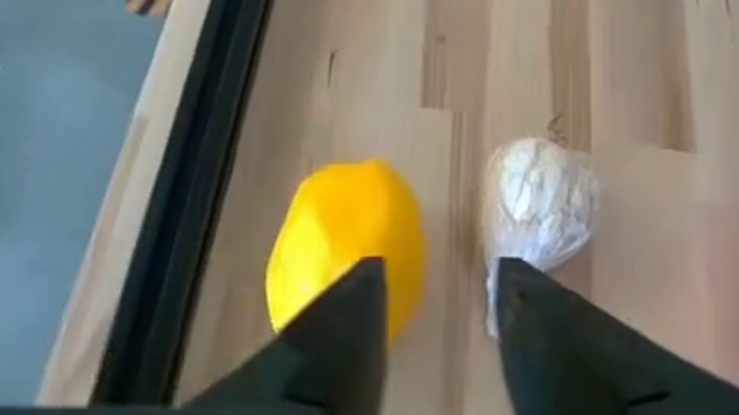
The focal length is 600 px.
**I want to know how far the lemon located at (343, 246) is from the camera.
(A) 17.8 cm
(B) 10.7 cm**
A

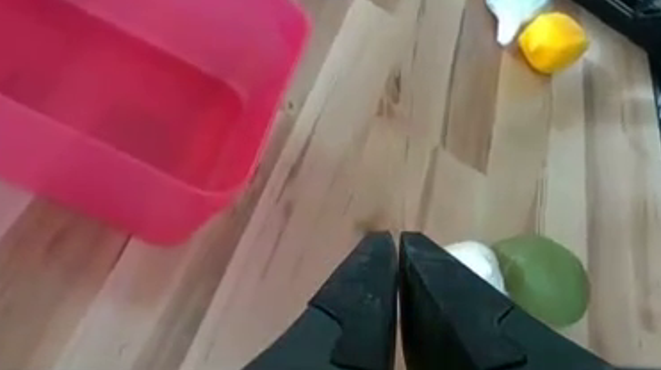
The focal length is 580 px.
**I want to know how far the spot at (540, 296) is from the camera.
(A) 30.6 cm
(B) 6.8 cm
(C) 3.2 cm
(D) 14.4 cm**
A

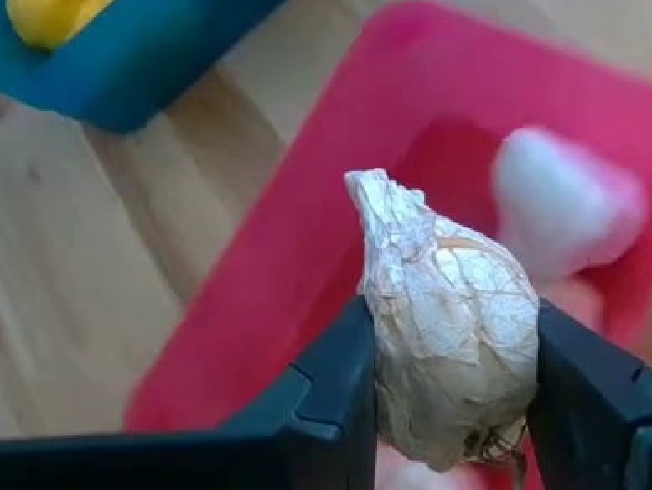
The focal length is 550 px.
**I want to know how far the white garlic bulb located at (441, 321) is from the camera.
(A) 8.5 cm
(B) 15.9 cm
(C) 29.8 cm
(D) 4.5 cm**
A

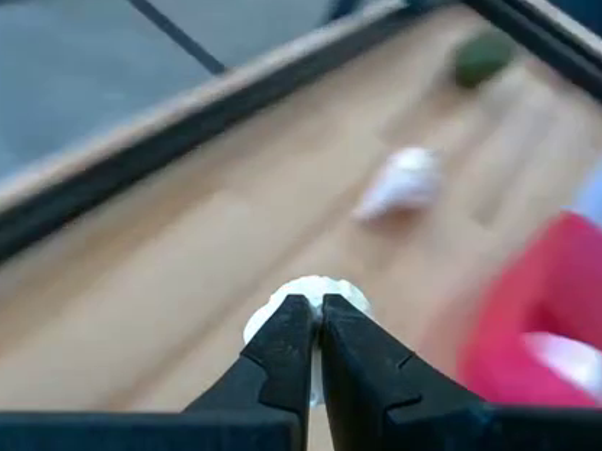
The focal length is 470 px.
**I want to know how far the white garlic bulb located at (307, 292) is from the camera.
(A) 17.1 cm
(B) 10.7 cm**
B

